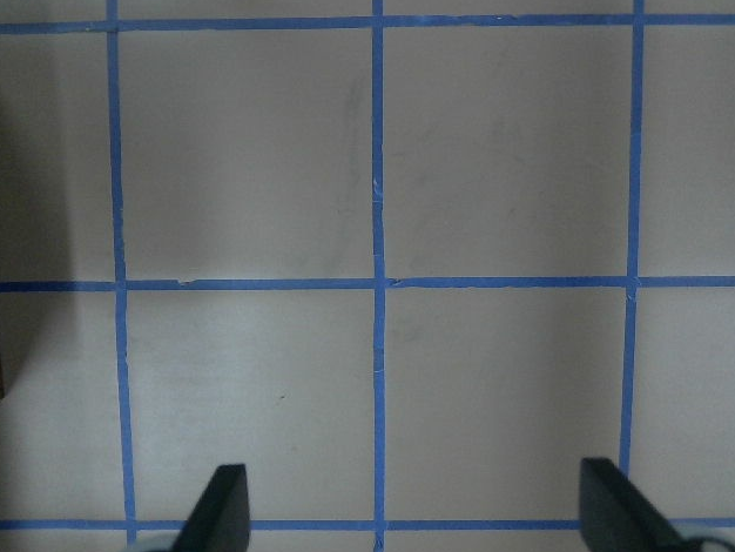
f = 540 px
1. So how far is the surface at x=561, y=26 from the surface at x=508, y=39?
Close to 5.0 cm.
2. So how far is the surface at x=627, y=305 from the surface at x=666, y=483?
Close to 18.1 cm.
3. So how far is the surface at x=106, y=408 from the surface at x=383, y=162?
Close to 35.8 cm.
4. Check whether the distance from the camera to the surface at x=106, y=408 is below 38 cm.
no
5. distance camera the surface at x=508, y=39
The depth is 49.5 cm.
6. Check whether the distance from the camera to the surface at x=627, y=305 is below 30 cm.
no
